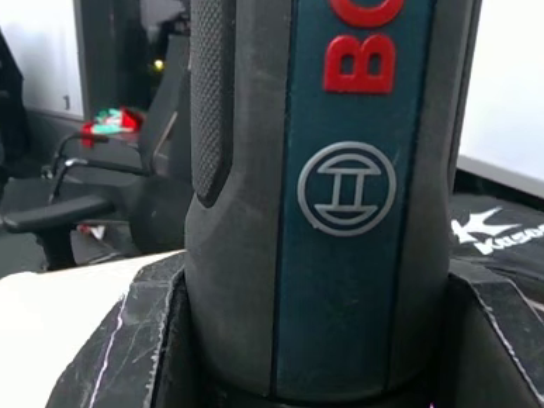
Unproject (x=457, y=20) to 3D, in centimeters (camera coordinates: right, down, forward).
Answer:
(2.1, -2.1, 6.2)

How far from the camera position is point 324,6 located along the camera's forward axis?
2.35 inches

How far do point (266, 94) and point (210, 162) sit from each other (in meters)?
0.011

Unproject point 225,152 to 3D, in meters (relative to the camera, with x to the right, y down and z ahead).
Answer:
(-0.005, -0.006, 0.065)

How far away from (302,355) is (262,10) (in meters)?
0.042

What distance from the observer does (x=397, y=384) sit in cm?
7.6

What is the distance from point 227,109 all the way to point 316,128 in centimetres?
1.1

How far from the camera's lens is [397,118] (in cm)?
6.3

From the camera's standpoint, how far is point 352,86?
0.062 m

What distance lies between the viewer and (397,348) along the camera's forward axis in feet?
0.241

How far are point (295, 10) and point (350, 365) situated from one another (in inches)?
1.74

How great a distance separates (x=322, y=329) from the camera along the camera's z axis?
0.229 feet

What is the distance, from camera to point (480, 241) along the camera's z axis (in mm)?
697

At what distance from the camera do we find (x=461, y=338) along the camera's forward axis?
75 millimetres

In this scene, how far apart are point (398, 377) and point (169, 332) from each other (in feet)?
0.104

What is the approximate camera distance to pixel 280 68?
0.201ft

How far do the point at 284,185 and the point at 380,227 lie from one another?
0.042 feet

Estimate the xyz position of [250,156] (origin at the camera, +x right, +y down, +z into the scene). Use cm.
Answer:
(-0.2, -0.6, 6.4)
